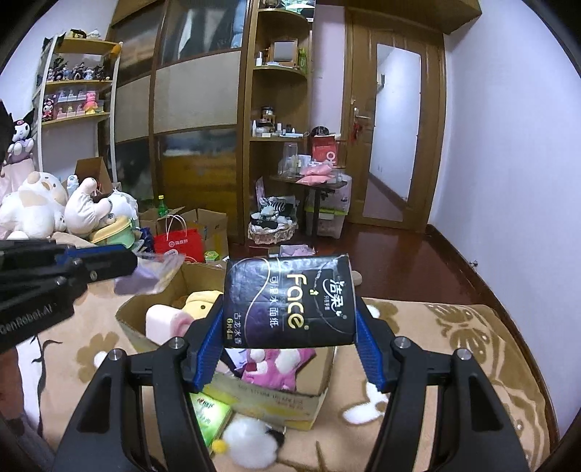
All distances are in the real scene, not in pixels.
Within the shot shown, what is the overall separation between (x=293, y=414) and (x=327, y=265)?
0.17 metres

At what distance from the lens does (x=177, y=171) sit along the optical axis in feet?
4.54

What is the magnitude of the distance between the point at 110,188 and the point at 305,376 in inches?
52.63

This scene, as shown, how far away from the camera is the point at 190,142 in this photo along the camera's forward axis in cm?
129.6

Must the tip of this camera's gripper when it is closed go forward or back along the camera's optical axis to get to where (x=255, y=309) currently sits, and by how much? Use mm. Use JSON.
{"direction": "back", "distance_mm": 29}

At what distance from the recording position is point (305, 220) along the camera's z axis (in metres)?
1.61

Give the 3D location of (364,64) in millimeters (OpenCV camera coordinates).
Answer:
(598, -1424, 1310)

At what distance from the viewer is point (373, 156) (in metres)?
1.70

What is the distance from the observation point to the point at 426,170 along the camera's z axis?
1.62 metres

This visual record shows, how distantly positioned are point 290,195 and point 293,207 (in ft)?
0.34

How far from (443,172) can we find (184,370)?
7.118 ft

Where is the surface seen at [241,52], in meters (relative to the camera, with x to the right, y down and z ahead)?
(-0.276, -1.078, 0.919)

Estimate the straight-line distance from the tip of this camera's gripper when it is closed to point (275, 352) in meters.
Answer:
0.15

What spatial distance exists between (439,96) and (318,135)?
47.20 inches

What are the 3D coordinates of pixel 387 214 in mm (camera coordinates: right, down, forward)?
(890, -248, 1901)

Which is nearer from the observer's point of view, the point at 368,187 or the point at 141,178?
the point at 141,178

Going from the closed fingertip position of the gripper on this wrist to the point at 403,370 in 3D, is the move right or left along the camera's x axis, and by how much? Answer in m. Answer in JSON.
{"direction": "right", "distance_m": 0.037}

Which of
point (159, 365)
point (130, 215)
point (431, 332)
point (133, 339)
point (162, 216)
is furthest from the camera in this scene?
point (162, 216)

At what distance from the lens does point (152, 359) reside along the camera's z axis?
0.220ft

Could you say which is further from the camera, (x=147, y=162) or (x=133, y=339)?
(x=147, y=162)

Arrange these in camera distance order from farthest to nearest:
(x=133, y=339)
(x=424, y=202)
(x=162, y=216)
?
1. (x=424, y=202)
2. (x=162, y=216)
3. (x=133, y=339)

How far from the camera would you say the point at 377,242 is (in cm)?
166.4

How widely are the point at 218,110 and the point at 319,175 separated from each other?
0.72 meters

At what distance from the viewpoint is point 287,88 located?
3.977ft

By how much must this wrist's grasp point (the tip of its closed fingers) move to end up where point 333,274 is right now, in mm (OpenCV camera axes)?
(20, -20, -23)

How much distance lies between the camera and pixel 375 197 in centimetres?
185.4
